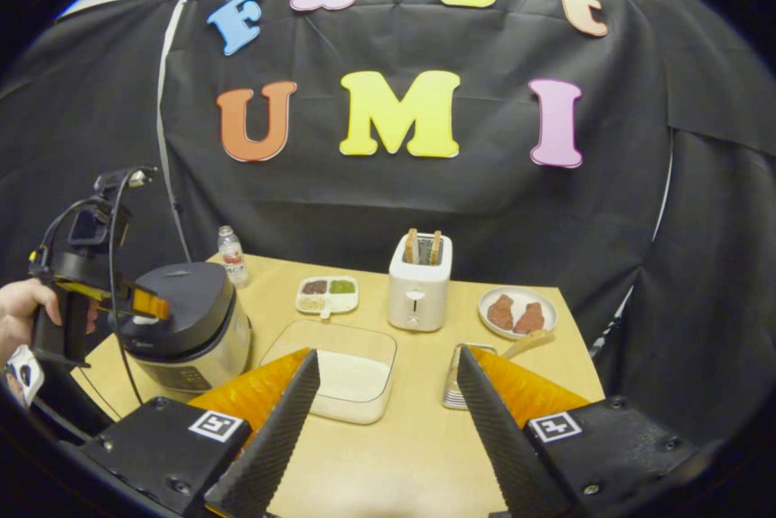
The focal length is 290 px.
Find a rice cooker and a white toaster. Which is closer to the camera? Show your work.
Rice cooker: at (187, 349), depth: about 32.4 cm
White toaster: at (416, 313), depth: about 61.5 cm
Comparison: 32.4 < 61.5
Answer: rice cooker
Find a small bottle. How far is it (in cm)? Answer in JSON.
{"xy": [227, 240], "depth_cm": 70.6}
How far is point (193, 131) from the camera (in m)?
0.861
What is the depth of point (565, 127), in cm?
71.0
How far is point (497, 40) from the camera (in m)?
0.660
